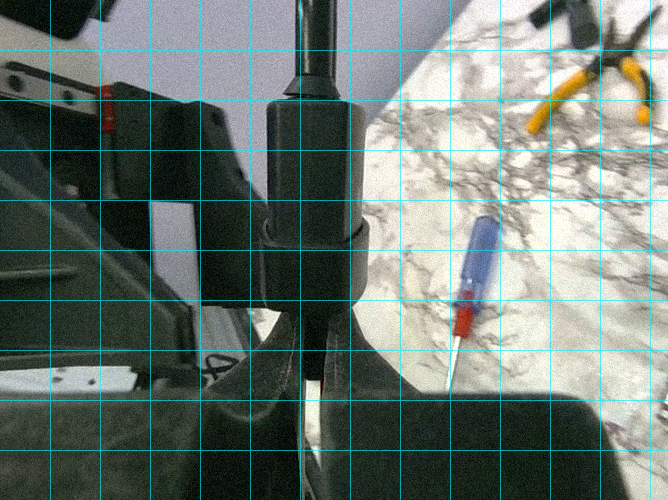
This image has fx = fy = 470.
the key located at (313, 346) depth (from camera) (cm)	12
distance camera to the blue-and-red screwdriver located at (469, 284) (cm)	41
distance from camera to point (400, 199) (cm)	57
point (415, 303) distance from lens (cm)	47
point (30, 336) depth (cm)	12
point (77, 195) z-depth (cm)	19
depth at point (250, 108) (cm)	68
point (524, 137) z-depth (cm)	48
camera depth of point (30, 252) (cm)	12
